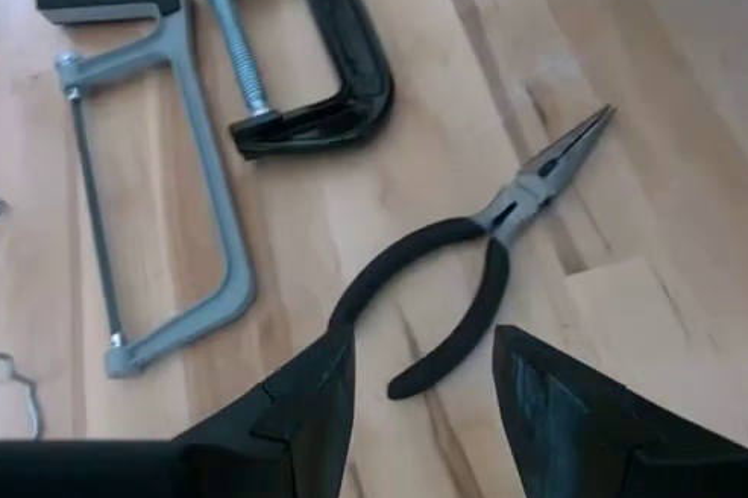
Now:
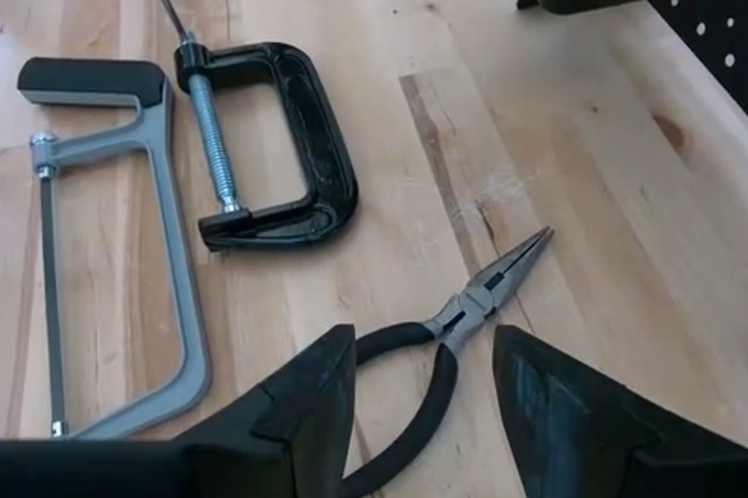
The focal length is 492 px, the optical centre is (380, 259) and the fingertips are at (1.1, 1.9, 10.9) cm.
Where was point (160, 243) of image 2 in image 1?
[194, 156]
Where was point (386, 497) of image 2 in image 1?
[440, 393]
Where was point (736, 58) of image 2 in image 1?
out of view
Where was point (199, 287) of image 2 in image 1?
[237, 198]
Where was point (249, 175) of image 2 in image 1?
[277, 75]
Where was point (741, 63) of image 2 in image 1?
out of view
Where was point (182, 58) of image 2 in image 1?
out of view
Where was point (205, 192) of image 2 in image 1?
[234, 99]
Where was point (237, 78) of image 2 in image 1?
out of view
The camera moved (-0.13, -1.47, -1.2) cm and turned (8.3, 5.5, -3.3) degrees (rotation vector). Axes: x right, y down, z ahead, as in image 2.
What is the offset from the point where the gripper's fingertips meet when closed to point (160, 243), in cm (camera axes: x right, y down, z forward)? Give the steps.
In image 1: (194, 156)
Lens distortion: small
Corrected for the turn = (194, 156) rotated by (-8.3, -5.5, 3.3) degrees = (147, 214)
Disparity in y = 214 - 243 = -29 px
Pixels from centre = 214 - 259 = -45 px
Depth = (focal length · move down - pixels from centre · move ahead) / disparity = (492 · (-1.47) - (-45) · (-1.2)) / (-29) = (-723.24 - 54) / (-29) = -777.24 / (-29) = 26.8 cm
Right of the camera = (x - centre x) · depth / focal length = (160 - 380) · 26.8 / 492 = -12.0 cm
Down from the camera = (y - centre y) · depth / focal length = (243 - 259) · 26.8 / 492 = -0.9 cm
Offset = (right, down, depth) - fingertips = (-12.0, -0.9, 26.8) - (1.1, 1.9, 10.9) = (-13.1, -2.8, 15.9) cm
Is that point where the fingertips would close? no
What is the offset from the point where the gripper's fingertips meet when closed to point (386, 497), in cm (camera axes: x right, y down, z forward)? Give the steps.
In image 1: (440, 393)
Lens distortion: small
Corrected for the turn = (440, 393) rotated by (-8.3, -5.5, 3.3) degrees = (384, 474)
Disparity in y = 474 - 497 = -23 px
Pixels from centre = 474 - 259 = 215 px
Depth = (focal length · move down - pixels from centre · move ahead) / disparity = (492 · (-1.47) - 215 · (-1.2)) / (-23) = (-723.24 - (-258)) / (-23) = -465.24 / (-23) = 20.2 cm
Right of the camera = (x - centre x) · depth / focal length = (386 - 380) · 20.2 / 492 = 0.2 cm
Down from the camera = (y - centre y) · depth / focal length = (497 - 259) · 20.2 / 492 = 9.8 cm
Offset = (right, down, depth) - fingertips = (0.2, 9.8, 20.2) - (1.1, 1.9, 10.9) = (-0.9, 7.9, 9.3) cm
Is that point where the fingertips would close? no
